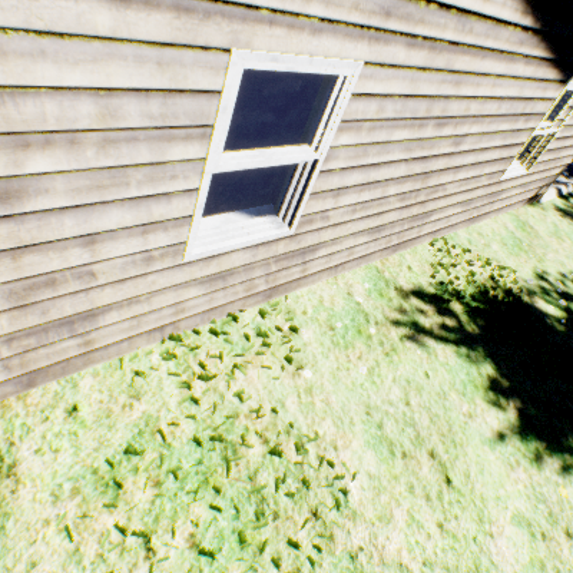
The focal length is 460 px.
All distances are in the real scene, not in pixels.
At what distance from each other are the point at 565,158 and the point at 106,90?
8.25 meters

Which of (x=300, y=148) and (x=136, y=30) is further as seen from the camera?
(x=300, y=148)

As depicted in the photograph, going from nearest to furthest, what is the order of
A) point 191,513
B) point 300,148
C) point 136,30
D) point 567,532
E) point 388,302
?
point 136,30 < point 191,513 < point 567,532 < point 388,302 < point 300,148

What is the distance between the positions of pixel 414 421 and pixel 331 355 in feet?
3.26

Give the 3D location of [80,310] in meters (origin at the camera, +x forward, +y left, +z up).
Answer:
(3.27, 1.31, -0.13)

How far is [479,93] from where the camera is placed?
13.6 feet

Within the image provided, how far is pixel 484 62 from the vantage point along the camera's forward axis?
379cm

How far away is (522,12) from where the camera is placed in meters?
3.54

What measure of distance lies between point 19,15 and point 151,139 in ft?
2.68

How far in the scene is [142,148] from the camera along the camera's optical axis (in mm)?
2550

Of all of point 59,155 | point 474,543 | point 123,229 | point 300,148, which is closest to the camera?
point 59,155

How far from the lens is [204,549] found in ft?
10.4

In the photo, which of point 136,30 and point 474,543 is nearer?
point 136,30

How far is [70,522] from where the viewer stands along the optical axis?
316 cm

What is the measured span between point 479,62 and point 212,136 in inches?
103

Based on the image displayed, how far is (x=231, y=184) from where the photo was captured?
5.94m

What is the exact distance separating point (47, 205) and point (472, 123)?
3.98m

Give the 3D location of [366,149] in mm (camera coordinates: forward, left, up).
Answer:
(3755, -687, 1174)

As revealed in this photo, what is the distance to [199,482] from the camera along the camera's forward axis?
3.49 metres

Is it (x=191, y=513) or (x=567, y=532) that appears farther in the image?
(x=567, y=532)

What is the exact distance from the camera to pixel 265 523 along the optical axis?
338 cm

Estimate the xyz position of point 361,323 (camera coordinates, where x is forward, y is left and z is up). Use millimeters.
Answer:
(4957, -841, -378)

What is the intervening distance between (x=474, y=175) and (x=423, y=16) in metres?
3.14
